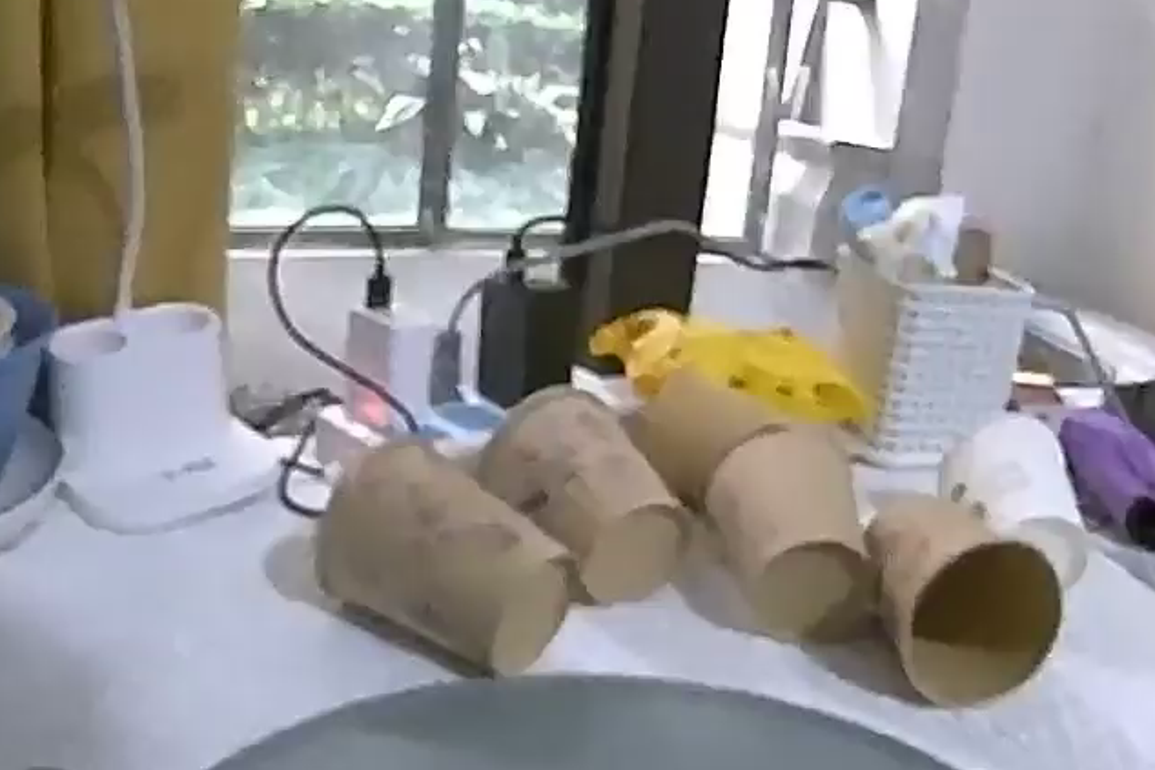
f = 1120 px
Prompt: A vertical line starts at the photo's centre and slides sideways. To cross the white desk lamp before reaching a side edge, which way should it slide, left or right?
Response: Left

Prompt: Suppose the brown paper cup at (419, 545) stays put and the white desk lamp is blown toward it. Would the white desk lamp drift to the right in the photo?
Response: Yes

